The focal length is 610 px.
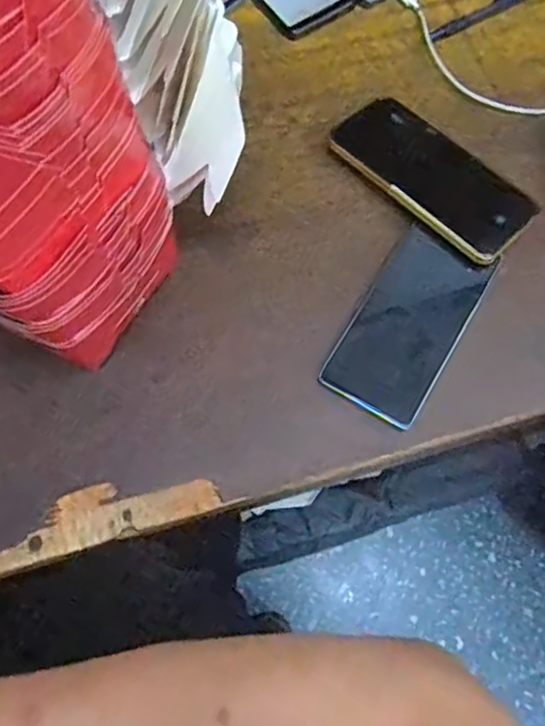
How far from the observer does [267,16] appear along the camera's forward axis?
1.804 ft

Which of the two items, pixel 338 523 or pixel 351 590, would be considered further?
pixel 351 590

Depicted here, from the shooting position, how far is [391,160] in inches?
19.28

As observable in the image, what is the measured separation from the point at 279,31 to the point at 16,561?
19.12 inches

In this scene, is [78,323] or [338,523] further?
[338,523]

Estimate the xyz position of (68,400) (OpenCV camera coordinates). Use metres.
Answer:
(-0.150, 0.027, 0.460)

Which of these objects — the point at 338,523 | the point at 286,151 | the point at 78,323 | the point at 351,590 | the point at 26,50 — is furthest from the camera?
the point at 351,590

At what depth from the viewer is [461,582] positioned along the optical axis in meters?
1.15

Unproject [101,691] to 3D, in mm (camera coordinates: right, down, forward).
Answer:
(-69, 134, 260)

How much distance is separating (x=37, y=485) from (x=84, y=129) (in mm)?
262

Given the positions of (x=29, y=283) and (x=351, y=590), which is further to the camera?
(x=351, y=590)

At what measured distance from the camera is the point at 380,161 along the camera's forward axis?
0.49 meters

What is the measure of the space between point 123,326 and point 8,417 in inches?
4.15

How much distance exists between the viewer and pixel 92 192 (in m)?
0.32

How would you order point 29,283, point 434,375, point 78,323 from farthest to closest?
1. point 434,375
2. point 78,323
3. point 29,283

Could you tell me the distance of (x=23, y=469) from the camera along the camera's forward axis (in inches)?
17.39

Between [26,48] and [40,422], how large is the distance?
11.35 inches

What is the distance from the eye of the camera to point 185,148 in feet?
1.32

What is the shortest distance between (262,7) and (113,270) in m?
0.34

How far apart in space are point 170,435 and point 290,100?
0.31 meters

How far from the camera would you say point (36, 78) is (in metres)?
0.23

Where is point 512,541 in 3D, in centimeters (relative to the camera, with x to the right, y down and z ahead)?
(45.6, 33.8, 116.2)

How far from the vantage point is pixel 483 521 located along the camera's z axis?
116.8 centimetres
